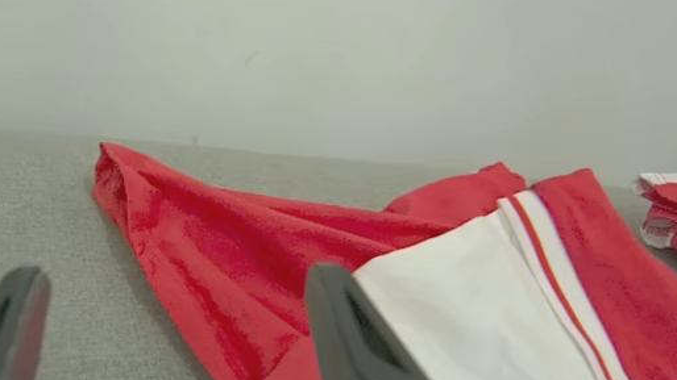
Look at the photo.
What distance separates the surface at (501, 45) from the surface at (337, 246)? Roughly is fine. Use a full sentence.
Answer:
Between the surface at (501, 45) and the surface at (337, 246), the distance is 506 mm.
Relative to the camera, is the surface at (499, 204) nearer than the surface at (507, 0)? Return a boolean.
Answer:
True
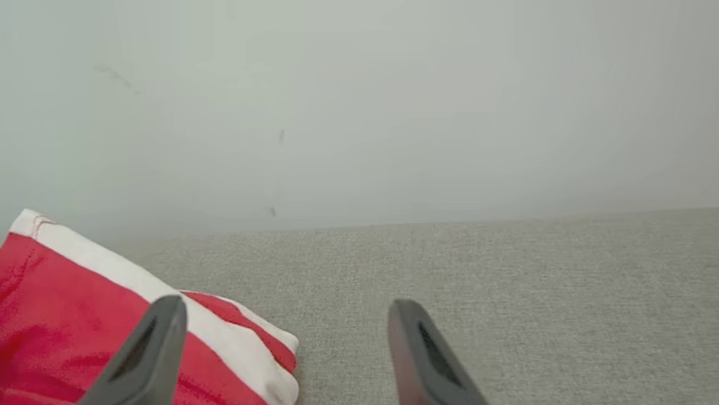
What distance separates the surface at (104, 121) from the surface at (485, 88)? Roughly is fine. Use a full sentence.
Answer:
Between the surface at (104, 121) and the surface at (485, 88), the distance is 375 mm.
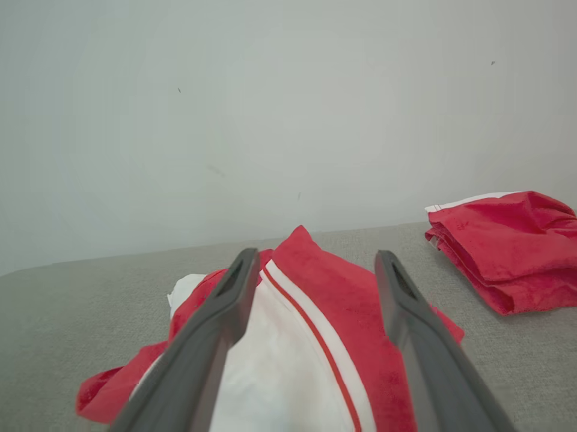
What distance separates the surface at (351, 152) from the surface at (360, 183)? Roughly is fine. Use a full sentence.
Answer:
Between the surface at (351, 152) and the surface at (360, 183), the distance is 65 mm.
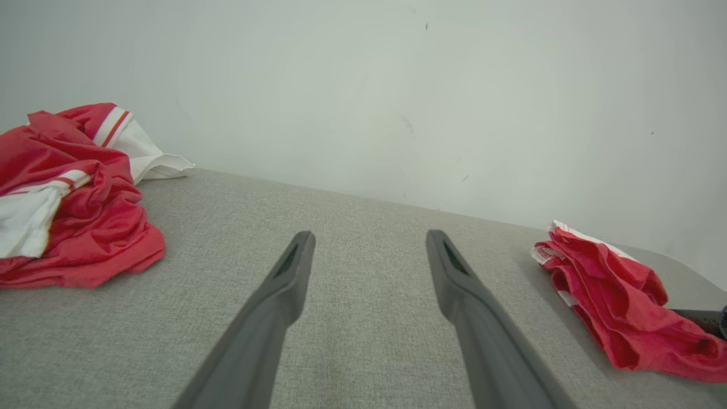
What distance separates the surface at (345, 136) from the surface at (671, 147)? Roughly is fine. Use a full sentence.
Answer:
Between the surface at (345, 136) and the surface at (671, 147), the distance is 726 mm.
